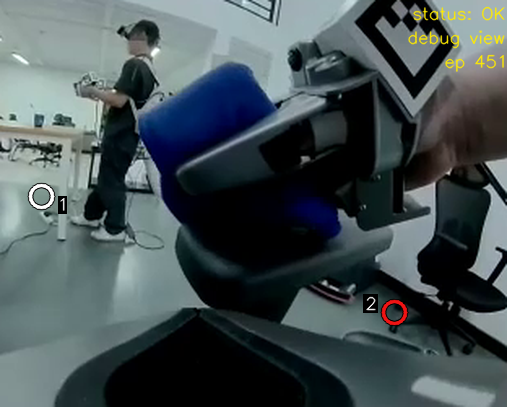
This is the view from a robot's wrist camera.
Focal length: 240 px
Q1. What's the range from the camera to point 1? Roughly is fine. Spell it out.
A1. one hundred eighty-nine centimetres

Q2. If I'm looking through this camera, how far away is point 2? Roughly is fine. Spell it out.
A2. one hundred seventy centimetres

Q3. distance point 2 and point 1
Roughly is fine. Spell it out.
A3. three hundred twenty-nine centimetres

